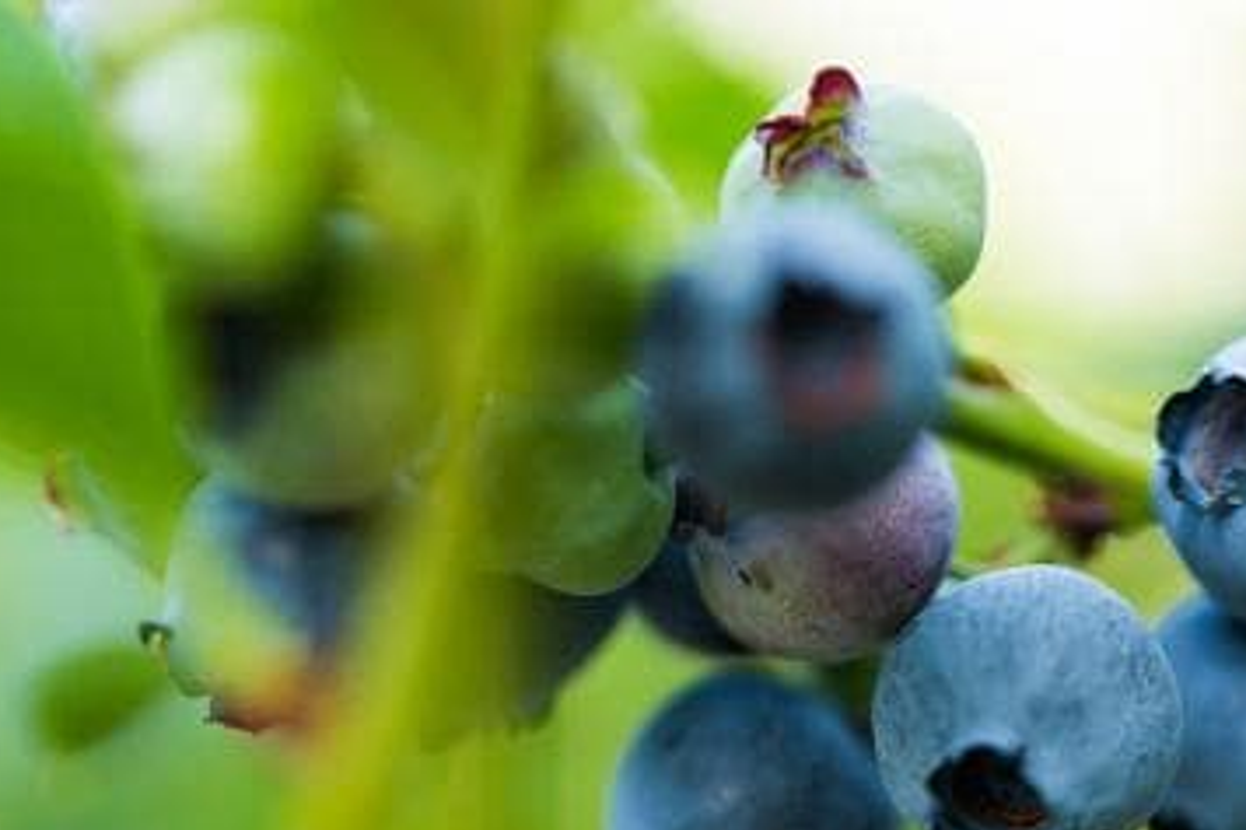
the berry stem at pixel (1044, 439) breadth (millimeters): 3
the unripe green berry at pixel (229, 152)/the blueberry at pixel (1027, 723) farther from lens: blueberry
